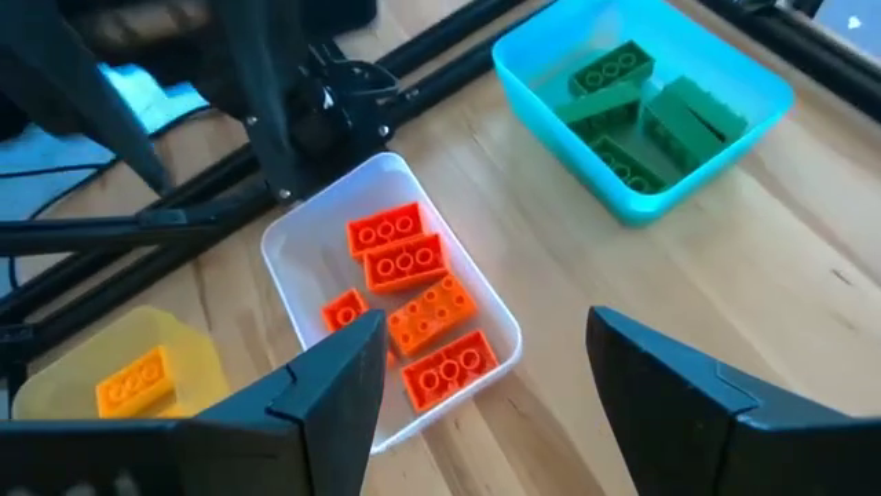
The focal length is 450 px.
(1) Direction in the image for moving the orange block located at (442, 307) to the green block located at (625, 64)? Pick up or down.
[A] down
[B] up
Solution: [B]
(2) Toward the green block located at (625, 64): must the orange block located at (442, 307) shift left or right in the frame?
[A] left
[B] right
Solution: [B]
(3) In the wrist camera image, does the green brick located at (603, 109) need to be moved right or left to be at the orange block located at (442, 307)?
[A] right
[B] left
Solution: [B]
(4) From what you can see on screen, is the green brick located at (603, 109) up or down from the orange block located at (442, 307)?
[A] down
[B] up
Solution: [B]
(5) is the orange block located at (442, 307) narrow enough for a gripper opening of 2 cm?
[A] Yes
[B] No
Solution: [B]
